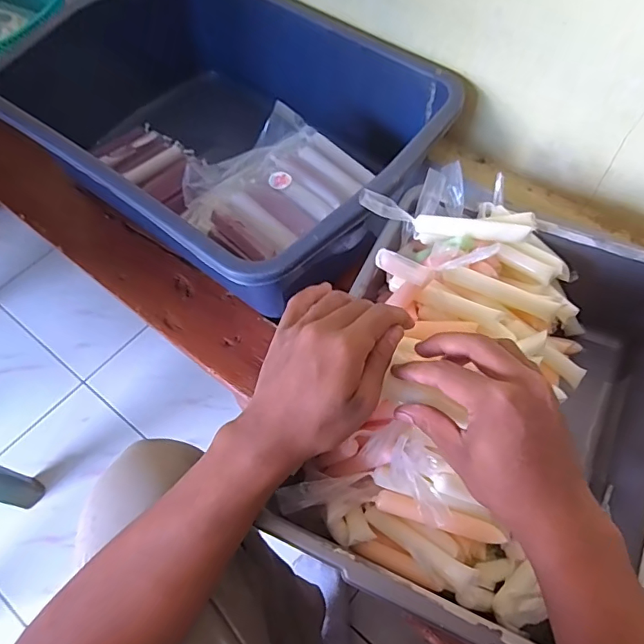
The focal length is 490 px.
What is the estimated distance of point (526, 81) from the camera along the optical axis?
57.3 centimetres

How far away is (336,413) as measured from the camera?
1.082 feet

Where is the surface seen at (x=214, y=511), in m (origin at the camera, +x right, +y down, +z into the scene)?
(-0.071, 0.126, 0.316)

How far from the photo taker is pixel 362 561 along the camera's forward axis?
1.117 feet

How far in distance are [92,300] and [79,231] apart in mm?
294

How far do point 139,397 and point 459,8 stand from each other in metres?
0.751

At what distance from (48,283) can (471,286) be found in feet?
2.898

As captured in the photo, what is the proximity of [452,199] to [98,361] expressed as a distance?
71.7cm

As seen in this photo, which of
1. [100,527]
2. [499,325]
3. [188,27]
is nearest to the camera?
[100,527]

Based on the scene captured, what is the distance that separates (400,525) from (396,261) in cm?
22.9

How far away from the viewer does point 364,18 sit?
2.261ft

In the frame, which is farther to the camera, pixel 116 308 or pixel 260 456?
pixel 116 308

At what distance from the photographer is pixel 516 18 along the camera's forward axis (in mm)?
541

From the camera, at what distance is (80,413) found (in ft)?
2.841

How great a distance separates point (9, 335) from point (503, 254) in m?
0.911

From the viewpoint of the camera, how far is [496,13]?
0.552 metres

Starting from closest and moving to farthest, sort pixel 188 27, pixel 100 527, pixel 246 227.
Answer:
pixel 100 527
pixel 246 227
pixel 188 27

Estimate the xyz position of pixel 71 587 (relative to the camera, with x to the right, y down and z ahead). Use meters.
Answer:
(-0.169, 0.180, 0.321)

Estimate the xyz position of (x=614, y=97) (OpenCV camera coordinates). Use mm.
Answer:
(296, -222, 512)

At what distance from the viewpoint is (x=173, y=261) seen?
0.665 m

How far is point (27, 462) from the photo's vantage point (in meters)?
0.833

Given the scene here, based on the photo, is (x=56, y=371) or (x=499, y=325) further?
(x=56, y=371)

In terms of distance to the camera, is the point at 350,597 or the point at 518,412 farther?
the point at 350,597
